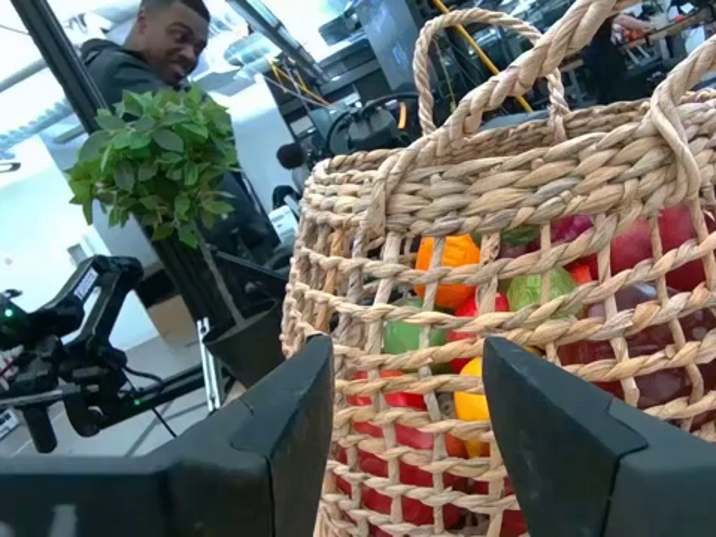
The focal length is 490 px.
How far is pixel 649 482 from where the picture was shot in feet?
0.178

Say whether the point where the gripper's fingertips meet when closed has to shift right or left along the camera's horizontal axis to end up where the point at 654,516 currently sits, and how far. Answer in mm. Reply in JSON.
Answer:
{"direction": "right", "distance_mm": 21}

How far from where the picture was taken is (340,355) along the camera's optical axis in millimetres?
241

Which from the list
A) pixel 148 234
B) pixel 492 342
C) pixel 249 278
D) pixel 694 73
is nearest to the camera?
pixel 492 342

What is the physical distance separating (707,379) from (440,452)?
11.9cm

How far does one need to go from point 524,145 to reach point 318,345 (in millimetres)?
382

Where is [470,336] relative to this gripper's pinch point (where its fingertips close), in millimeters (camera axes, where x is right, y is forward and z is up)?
(36, 101, -10)

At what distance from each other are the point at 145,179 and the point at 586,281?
0.531 m

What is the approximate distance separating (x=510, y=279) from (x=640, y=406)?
0.075 m

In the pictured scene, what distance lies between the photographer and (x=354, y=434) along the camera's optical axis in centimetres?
24.5

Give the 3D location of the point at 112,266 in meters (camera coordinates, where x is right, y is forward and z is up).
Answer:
(-0.492, 0.979, 0.004)

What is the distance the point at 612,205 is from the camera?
19.5 centimetres

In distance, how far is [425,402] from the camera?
0.215m

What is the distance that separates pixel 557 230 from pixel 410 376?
0.090m

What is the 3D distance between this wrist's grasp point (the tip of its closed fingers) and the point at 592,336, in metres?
0.120

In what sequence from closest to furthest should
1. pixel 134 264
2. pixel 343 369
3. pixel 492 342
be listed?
pixel 492 342
pixel 343 369
pixel 134 264

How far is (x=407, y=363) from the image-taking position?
216mm

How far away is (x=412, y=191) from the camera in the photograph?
221mm

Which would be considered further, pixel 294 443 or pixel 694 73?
pixel 694 73

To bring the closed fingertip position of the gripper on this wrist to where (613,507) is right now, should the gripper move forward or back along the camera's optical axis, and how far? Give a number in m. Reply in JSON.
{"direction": "back", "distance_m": 0.048}

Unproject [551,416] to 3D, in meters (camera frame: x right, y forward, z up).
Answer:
(0.031, 0.076, -0.024)

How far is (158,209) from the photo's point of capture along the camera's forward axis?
626 millimetres

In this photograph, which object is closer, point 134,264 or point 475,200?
point 475,200

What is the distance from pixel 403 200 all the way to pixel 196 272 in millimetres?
585

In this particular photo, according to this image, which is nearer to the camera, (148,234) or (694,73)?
(694,73)

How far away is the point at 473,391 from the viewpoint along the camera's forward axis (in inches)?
8.05

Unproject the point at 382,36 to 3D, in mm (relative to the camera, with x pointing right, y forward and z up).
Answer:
(67, 1295, 622)
